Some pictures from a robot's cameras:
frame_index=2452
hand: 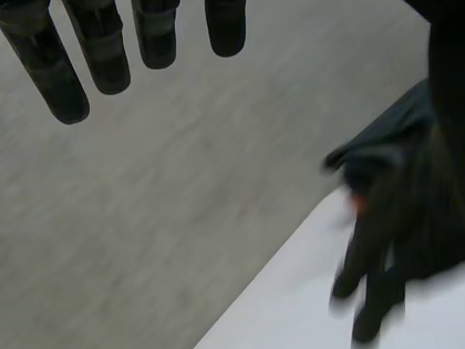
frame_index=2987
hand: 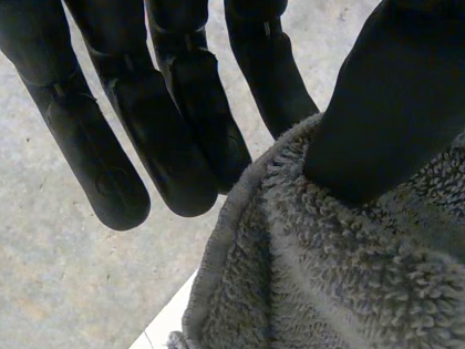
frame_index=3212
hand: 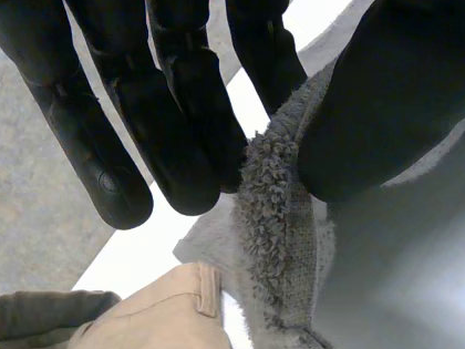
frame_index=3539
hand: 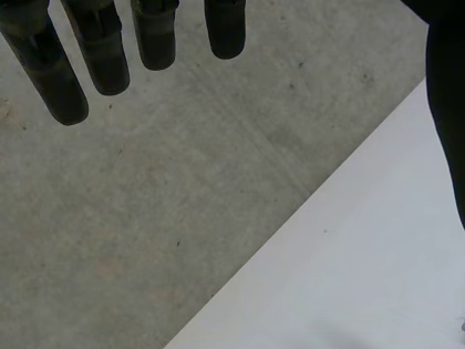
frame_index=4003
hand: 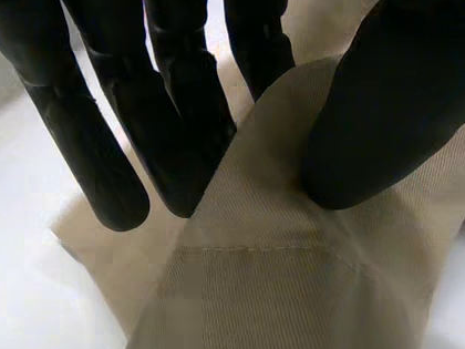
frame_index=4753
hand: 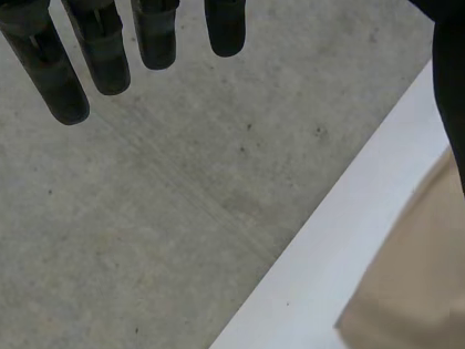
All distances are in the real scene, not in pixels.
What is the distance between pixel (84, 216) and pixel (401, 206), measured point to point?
around 418 millimeters

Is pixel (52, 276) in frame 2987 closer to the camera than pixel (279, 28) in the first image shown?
yes

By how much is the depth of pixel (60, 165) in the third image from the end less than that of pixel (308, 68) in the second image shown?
168 millimeters

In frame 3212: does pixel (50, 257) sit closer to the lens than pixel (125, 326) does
no

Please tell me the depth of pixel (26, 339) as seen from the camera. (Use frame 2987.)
around 604 millimeters

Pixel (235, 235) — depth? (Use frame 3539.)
around 693 millimeters

